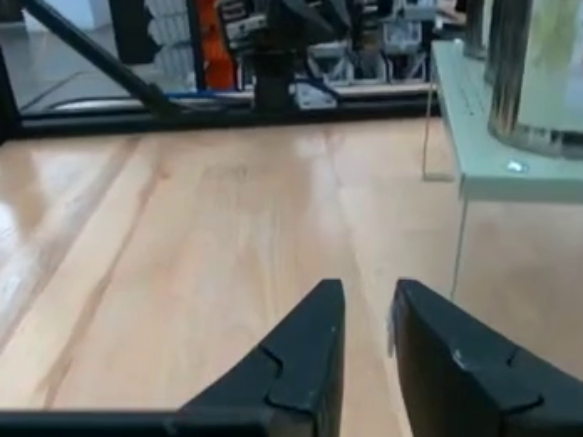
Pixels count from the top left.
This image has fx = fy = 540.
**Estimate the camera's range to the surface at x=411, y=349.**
approximately 9.0 centimetres

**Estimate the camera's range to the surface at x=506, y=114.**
approximately 25.0 centimetres

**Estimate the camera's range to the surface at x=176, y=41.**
approximately 274.8 centimetres

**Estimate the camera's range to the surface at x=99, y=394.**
approximately 31.6 centimetres

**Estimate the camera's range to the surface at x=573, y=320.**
approximately 34.6 centimetres

